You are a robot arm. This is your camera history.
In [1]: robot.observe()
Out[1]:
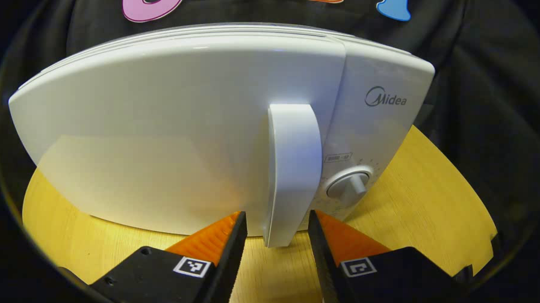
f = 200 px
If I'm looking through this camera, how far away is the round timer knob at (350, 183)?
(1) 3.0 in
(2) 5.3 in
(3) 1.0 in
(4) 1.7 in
(2)
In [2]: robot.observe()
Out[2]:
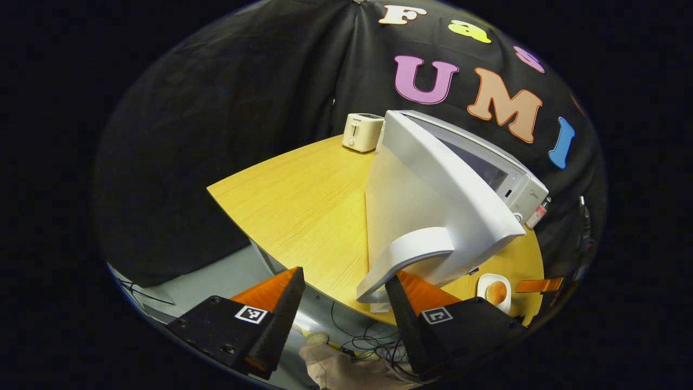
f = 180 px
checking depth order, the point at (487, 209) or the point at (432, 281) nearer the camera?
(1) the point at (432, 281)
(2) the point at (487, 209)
(2)
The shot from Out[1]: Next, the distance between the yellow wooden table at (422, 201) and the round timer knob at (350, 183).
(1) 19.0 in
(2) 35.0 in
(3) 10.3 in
(3)
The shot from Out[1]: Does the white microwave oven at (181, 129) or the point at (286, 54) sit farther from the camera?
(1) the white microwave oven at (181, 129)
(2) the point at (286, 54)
(1)
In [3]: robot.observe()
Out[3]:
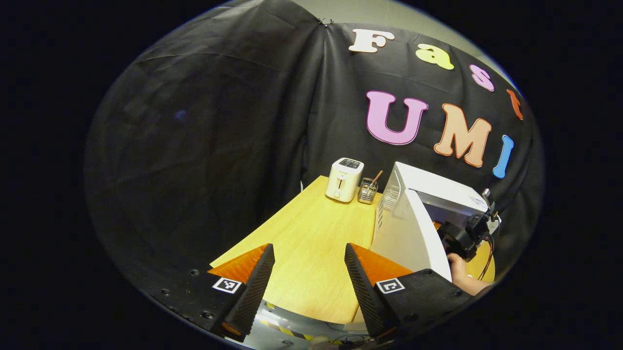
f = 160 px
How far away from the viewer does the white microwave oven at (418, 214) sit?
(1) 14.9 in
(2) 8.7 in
(2)
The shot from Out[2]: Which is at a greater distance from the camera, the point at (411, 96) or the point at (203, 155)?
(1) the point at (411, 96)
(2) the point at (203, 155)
(1)
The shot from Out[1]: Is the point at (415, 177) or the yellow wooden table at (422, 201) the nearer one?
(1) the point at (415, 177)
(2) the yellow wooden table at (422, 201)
(2)
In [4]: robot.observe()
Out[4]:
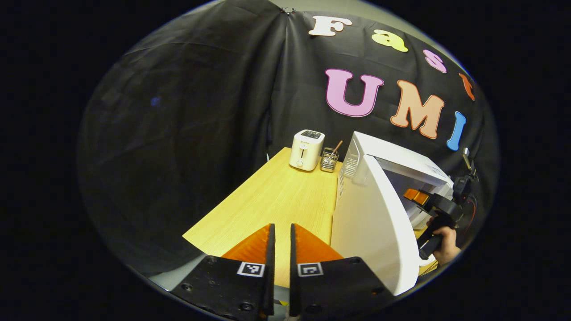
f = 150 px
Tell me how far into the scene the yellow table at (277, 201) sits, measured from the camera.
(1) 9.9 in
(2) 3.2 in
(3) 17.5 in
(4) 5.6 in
(3)
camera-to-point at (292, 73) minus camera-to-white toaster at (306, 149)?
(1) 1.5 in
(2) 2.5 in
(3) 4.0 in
(3)
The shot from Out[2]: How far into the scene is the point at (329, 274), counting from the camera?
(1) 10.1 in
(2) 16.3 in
(1)
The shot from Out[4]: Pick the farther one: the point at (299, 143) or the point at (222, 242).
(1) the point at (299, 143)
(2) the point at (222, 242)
(1)
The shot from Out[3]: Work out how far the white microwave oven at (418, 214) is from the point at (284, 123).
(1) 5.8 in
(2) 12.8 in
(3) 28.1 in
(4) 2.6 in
(3)
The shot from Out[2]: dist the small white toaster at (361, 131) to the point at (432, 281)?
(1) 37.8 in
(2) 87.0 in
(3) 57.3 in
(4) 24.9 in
(4)
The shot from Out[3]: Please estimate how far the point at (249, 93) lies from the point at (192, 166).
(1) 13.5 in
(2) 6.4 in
(1)
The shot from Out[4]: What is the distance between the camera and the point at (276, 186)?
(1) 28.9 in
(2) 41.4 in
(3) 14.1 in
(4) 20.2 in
(4)
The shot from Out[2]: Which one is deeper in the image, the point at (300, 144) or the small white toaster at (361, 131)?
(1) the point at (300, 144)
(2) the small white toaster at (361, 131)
(1)
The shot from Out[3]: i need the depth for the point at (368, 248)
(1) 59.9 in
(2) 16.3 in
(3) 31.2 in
(2)
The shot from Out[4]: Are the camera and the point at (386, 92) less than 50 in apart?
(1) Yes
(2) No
(1)
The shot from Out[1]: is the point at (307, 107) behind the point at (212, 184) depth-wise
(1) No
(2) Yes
(1)
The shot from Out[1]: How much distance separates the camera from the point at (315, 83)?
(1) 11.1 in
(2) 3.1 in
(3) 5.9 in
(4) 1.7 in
(2)
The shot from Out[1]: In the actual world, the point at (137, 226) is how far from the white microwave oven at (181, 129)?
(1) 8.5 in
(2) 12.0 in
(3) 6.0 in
(1)
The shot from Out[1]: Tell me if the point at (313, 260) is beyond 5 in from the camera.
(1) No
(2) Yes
(2)
